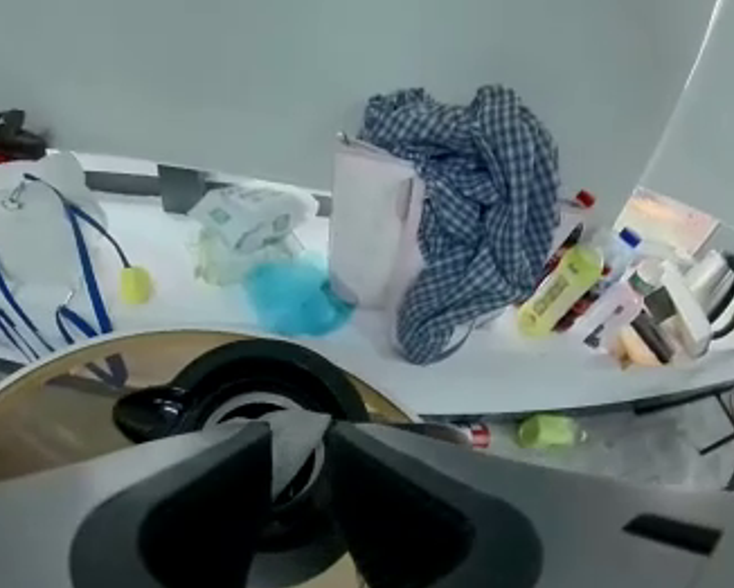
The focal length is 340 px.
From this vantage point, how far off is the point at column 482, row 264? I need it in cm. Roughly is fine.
Approximately 41 centimeters.
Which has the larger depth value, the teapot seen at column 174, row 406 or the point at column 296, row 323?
The point at column 296, row 323, by depth.
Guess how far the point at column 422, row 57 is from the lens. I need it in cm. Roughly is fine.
The point at column 422, row 57 sits about 38 centimeters away.
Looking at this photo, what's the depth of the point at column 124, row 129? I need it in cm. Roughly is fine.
I'd estimate 40 centimeters.
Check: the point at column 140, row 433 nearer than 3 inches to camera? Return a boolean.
False
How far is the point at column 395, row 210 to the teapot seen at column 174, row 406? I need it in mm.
Estimated: 356 millimeters.
